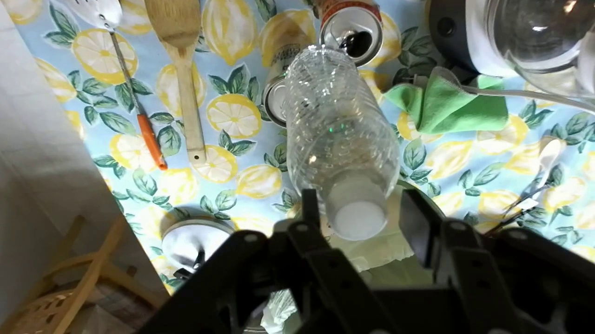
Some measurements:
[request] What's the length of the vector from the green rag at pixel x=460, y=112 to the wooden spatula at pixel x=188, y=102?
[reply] 15.1 in
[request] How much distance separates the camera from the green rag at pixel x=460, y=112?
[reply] 18.7 in
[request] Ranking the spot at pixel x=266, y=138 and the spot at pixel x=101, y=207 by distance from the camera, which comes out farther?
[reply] the spot at pixel x=101, y=207
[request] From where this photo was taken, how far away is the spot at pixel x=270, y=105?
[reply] 13.2 in
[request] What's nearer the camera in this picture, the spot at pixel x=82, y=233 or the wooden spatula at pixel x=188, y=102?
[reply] the wooden spatula at pixel x=188, y=102
